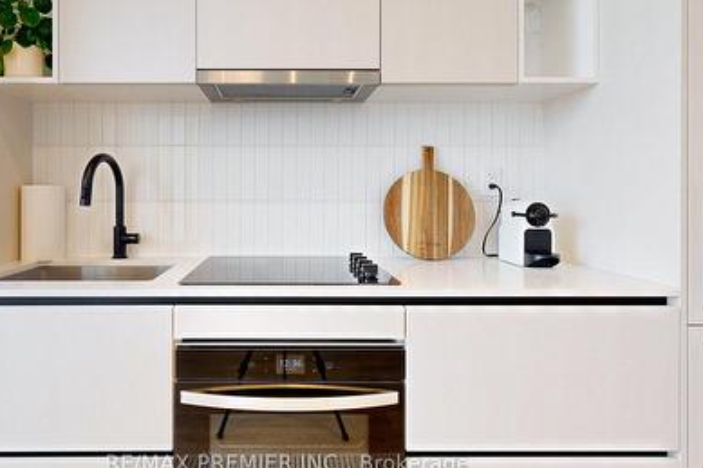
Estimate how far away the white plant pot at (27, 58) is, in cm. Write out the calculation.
Edges: (3, 61), (45, 61)
Physical span ≈ 12.8 cm
Apparent span = 45 − 3 = 42 px
Focal length ≈ 560 px
Depth = focal length × physical span ÷ apparent span = 560 × 12.8 ÷ 42 = 170.7 cm
